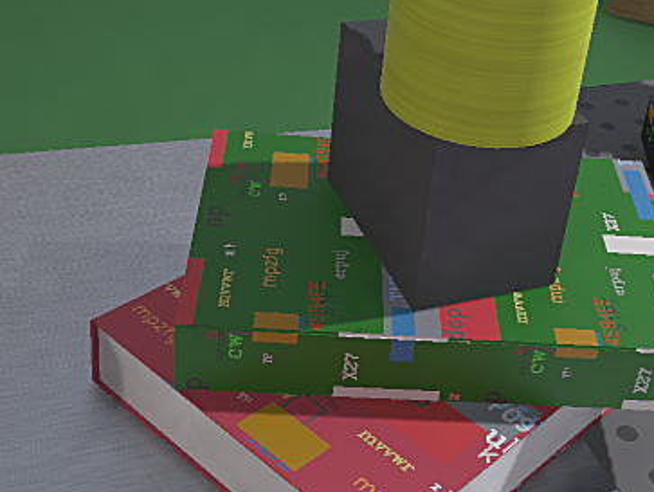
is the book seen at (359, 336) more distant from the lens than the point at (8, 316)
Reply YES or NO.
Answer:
NO
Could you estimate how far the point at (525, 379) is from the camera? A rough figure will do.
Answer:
approx. 45cm
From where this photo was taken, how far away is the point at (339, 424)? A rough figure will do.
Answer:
approx. 45cm
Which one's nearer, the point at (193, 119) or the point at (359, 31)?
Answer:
the point at (359, 31)
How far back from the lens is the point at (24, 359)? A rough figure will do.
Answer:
approx. 51cm
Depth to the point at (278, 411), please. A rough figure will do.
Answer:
approx. 45cm
